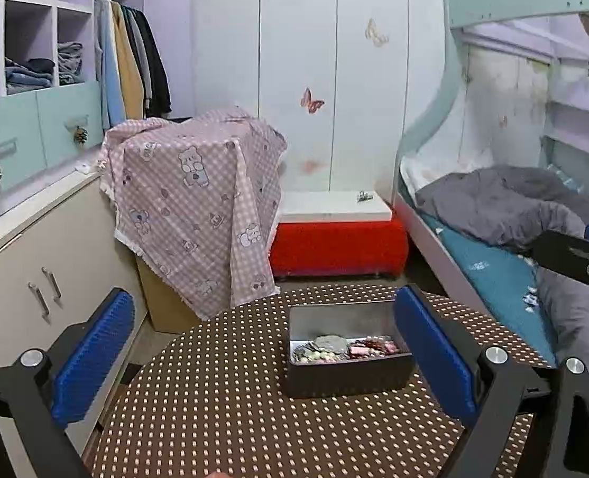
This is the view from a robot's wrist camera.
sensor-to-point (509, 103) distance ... 5 feet
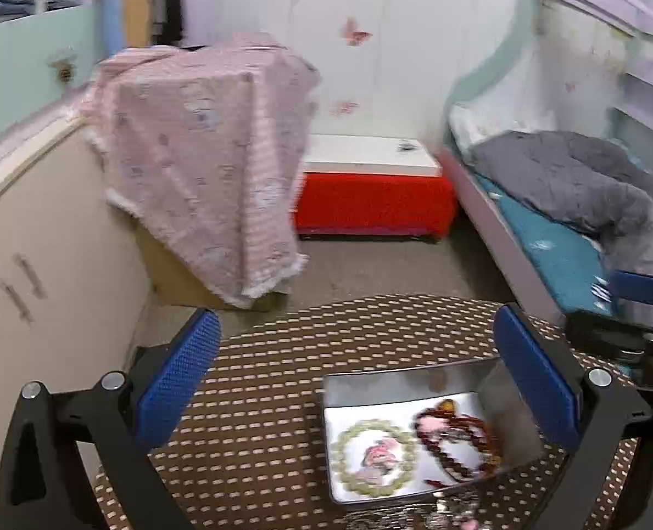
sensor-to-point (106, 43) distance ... 2 feet
